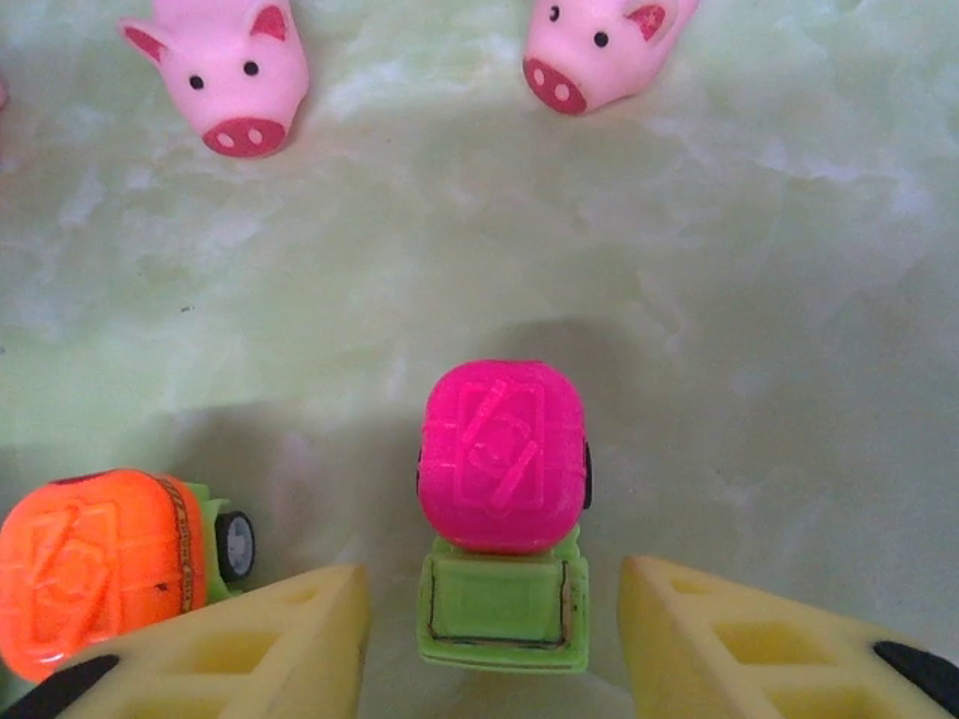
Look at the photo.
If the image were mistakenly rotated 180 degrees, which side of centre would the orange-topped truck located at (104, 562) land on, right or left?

Right.

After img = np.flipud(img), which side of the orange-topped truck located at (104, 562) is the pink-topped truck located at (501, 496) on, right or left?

Right.

